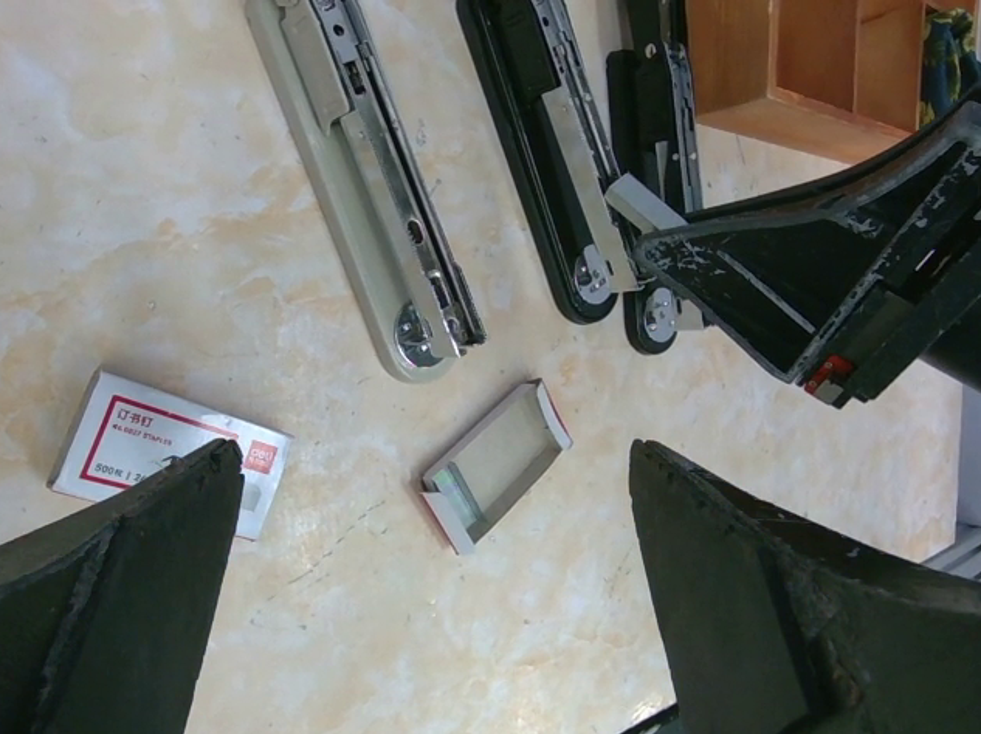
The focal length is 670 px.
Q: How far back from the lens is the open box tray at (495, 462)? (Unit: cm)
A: 30.2 cm.
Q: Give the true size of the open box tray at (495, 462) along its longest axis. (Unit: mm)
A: 77 mm.
